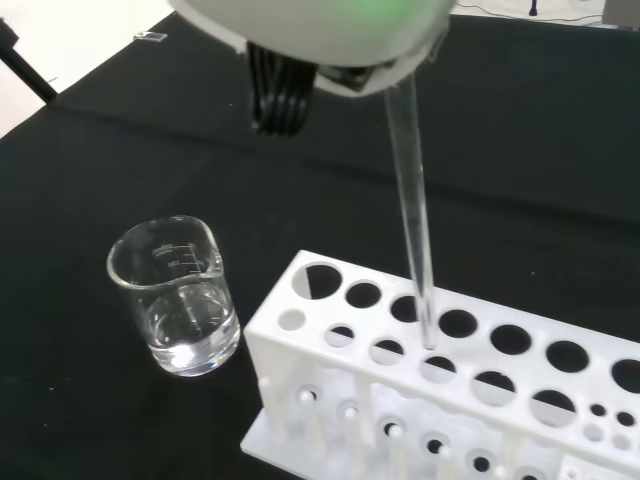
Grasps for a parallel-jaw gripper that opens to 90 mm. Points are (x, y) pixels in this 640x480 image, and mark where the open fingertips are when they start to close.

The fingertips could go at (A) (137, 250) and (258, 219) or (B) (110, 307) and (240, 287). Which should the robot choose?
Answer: B

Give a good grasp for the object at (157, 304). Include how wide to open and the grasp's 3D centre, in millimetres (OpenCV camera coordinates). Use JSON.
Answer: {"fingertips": [[107, 307], [235, 255]], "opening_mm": 90, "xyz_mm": [-101, 27, 411]}

